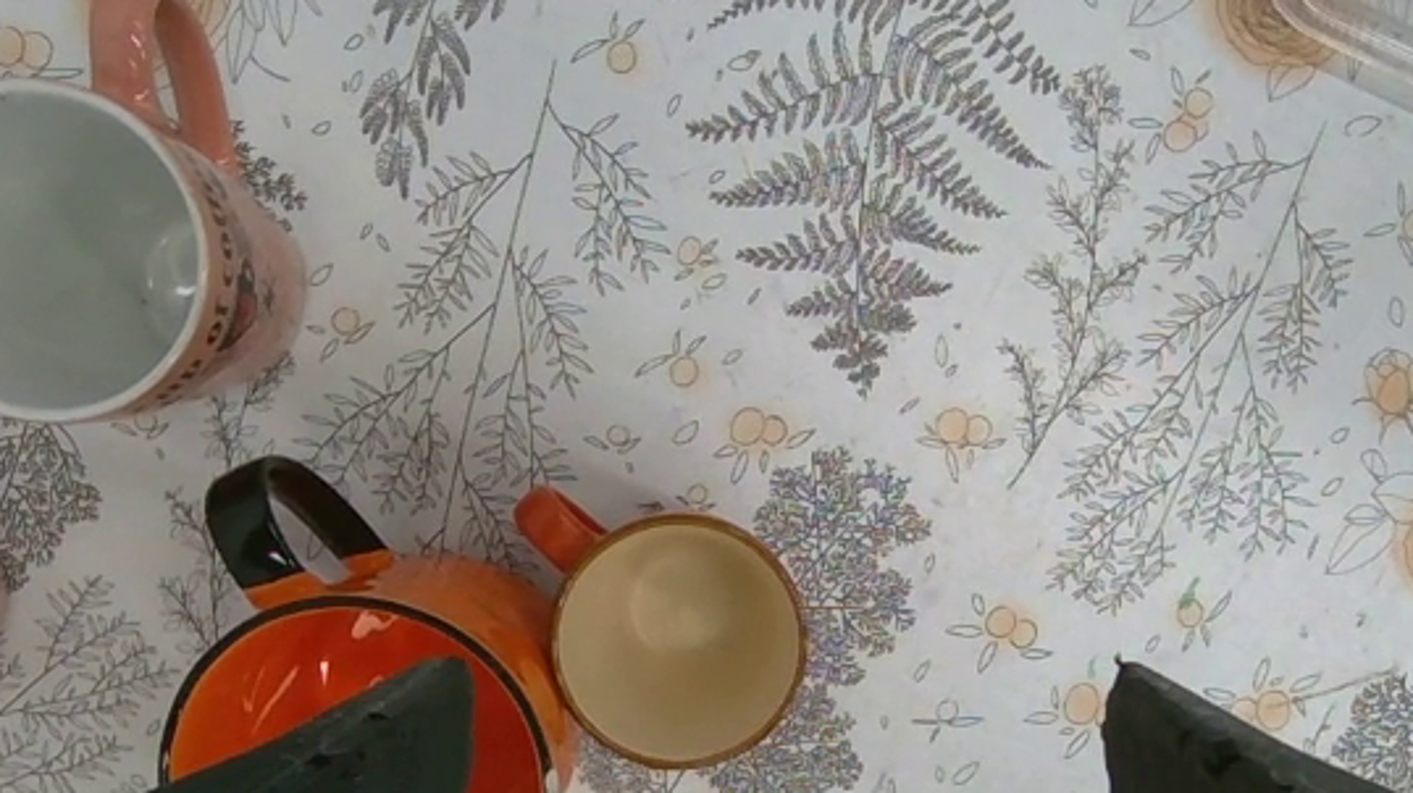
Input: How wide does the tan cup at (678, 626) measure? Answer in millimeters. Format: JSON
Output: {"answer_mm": 62}
